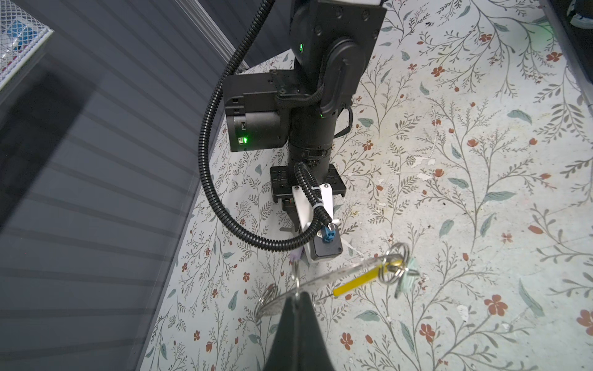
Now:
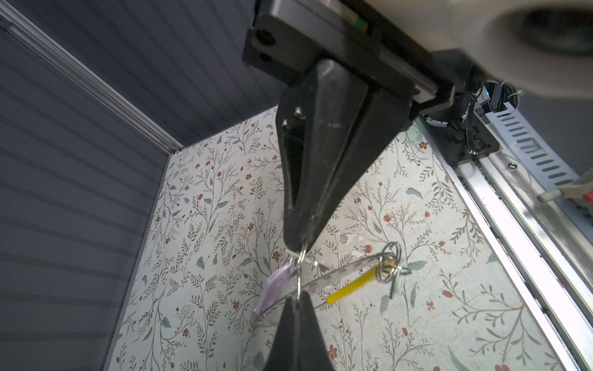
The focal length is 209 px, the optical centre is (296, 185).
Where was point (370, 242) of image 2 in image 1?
[443, 166]
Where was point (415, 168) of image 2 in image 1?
[532, 86]
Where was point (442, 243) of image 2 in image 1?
[546, 176]
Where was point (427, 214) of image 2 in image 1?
[533, 142]
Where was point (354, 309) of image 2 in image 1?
[408, 227]
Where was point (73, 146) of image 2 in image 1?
[161, 49]
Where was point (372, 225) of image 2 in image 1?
[449, 149]
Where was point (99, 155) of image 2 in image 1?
[180, 63]
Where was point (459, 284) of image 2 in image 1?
[557, 222]
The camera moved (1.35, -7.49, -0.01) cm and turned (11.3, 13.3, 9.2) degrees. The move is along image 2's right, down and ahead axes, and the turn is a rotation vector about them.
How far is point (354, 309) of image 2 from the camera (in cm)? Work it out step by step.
Match in image 1: (408, 227)
Lens distortion: small, but non-square pixels can throw off triangulation
Depth ≈ 30.1 cm
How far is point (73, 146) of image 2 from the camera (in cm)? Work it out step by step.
Match in image 1: (161, 49)
Lens distortion: small, but non-square pixels can throw off triangulation
Depth ≈ 50.5 cm
